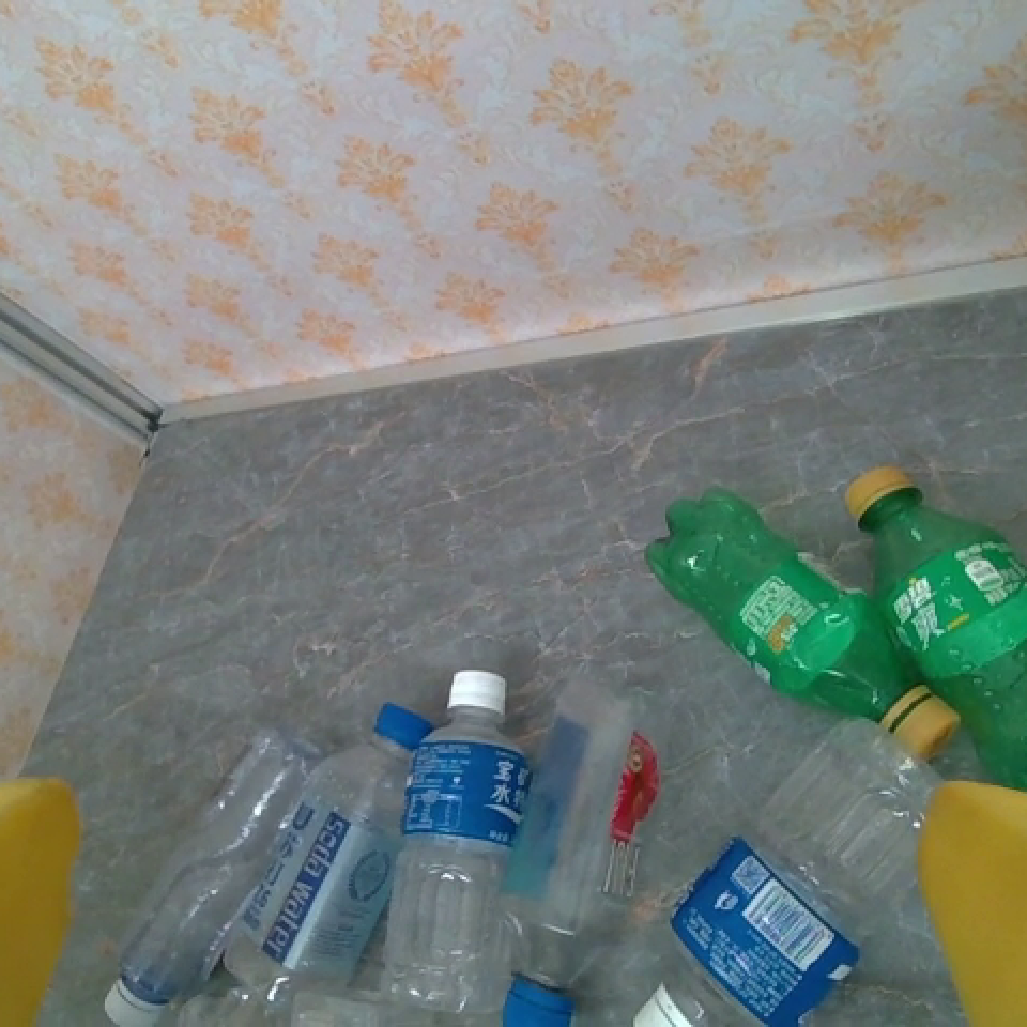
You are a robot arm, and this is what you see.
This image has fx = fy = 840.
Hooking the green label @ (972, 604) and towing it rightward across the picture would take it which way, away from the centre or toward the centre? Away from the centre.
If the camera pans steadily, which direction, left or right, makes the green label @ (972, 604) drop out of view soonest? Left.
